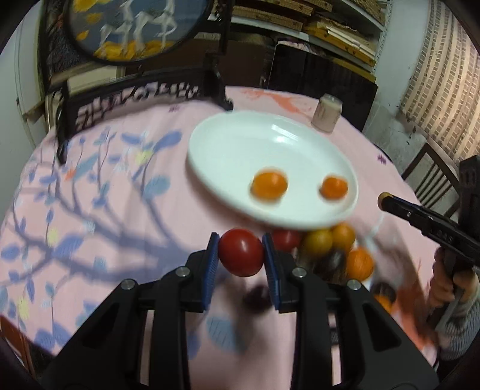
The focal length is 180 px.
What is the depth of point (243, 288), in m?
0.154
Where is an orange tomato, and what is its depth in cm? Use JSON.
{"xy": [270, 184], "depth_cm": 20.1}
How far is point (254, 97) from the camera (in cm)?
48.9
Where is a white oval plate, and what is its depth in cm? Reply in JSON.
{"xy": [234, 145], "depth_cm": 29.0}
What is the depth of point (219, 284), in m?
0.152
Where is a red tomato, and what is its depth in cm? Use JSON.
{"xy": [240, 251], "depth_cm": 10.5}
